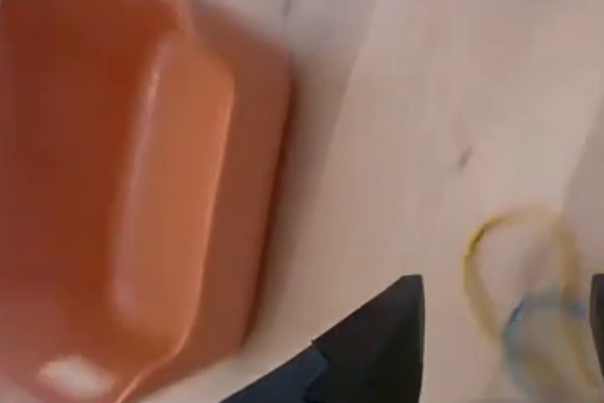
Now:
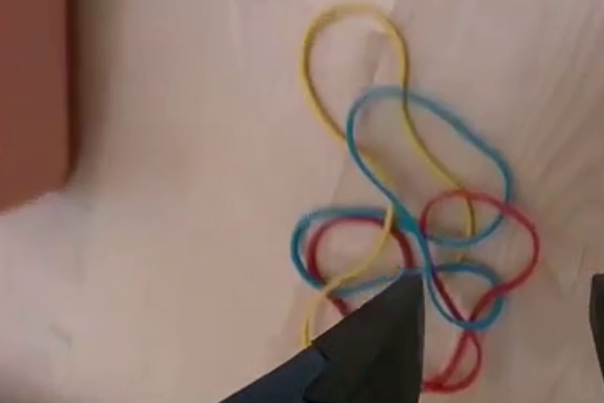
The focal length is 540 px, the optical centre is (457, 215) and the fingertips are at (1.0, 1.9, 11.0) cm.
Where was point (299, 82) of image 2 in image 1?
[462, 279]
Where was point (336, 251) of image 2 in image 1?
out of view
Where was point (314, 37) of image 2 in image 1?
[480, 238]
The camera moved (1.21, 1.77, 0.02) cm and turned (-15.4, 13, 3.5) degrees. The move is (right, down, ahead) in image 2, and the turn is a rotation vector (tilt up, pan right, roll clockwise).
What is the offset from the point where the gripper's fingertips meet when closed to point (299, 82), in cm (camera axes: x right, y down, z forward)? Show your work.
Same point in image 1: (462, 279)
Lens distortion: small
With the camera's turn undone = (462, 279) rotated by (15.4, -13, -3.5) degrees = (336, 136)
Disparity in y = 136 − 82 = 54 px
Pixels from centre = 136 − 215 = -79 px
Depth = (focal length × move down − pixels from centre × move ahead) ÷ disparity = (540 × 1.77 − (-79) × 0.02) ÷ 54 = (955.8 − (-1.58)) ÷ 54 = 957.38 ÷ 54 = 17.7 cm
Right of the camera = (x − centre x) × depth ÷ focal length = (299 − 457) × 17.7 ÷ 540 = -5.2 cm
Down from the camera = (y − centre y) × depth ÷ focal length = (82 − 215) × 17.7 ÷ 540 = -4.4 cm
Offset = (right, down, depth) − fingertips = (-5.2, -4.4, 17.7) − (1.0, 1.9, 11.0) = (-6.2, -6.3, 6.7) cm
If I closed now, would that point be between the fingertips? no
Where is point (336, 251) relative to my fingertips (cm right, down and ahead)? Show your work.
Same point in image 1: out of view, so can't triangulate
Depth by eye ≈ 18.7 cm
Right of the camera = (x − centre x) × depth ÷ focal length = (336 − 457) × 18.7 ÷ 540 = -4.2 cm
Down from the camera = (y − centre y) × depth ÷ focal length = (251 − 215) × 18.7 ÷ 540 = 1.2 cm
Offset = (right, down, depth) − fingertips = (-4.2, 1.2, 18.7) − (1.0, 1.9, 11.0) = (-5.2, -0.7, 7.7) cm
If I closed now, would that point be between the fingertips? no
